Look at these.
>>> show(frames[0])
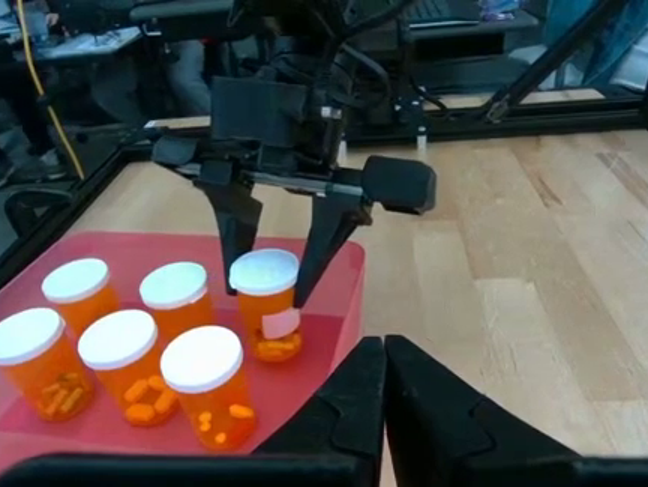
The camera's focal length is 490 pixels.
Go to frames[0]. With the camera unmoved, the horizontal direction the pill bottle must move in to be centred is right.
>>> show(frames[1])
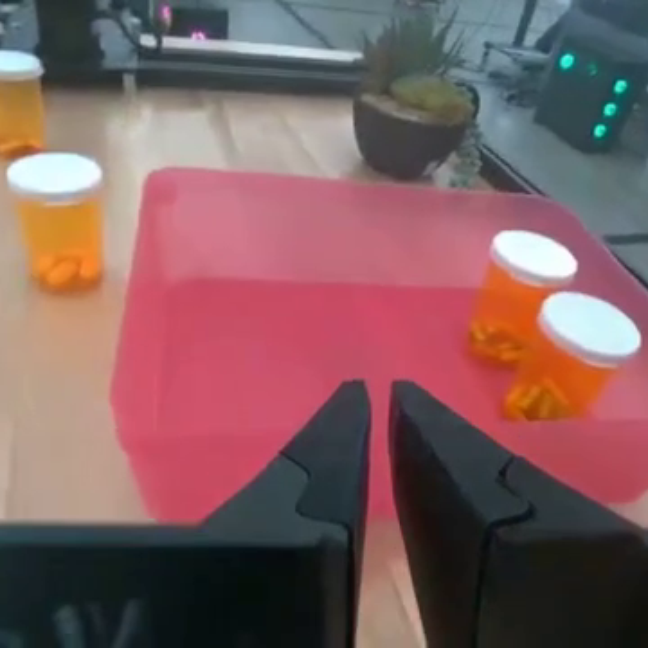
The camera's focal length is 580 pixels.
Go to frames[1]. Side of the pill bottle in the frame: left.
